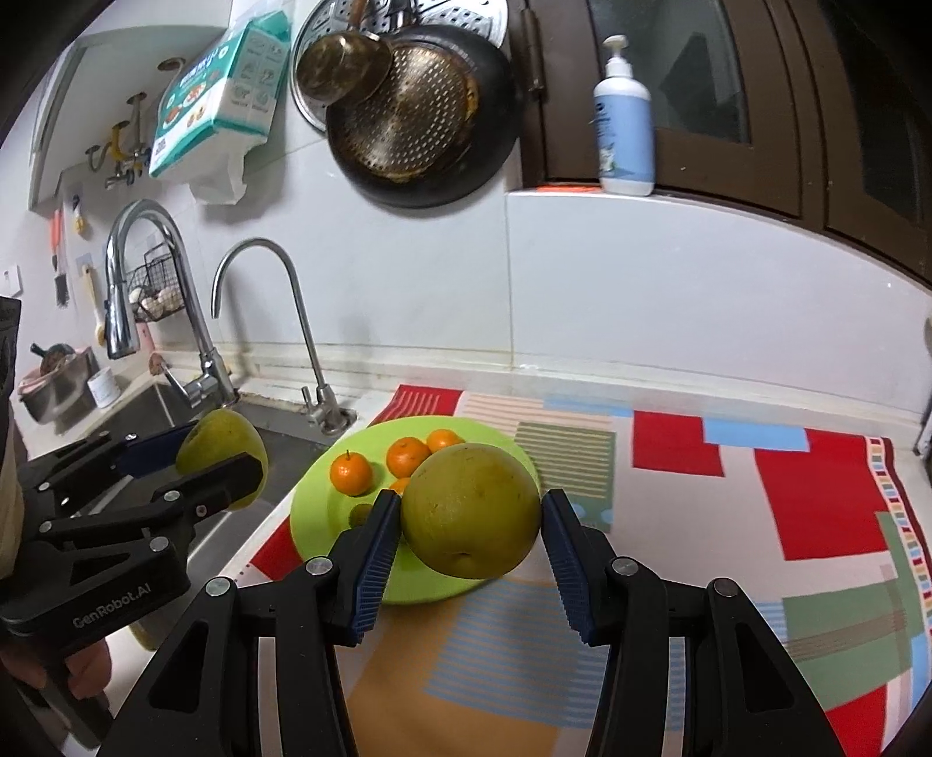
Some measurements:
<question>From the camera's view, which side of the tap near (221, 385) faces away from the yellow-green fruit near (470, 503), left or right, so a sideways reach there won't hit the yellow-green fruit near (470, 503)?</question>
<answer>left</answer>
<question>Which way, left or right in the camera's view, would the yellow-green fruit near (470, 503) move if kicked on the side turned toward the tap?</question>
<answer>right</answer>
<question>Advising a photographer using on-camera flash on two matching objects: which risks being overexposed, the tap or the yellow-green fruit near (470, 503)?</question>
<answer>the yellow-green fruit</answer>
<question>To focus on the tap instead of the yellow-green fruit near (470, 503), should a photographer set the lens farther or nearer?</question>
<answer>farther</answer>
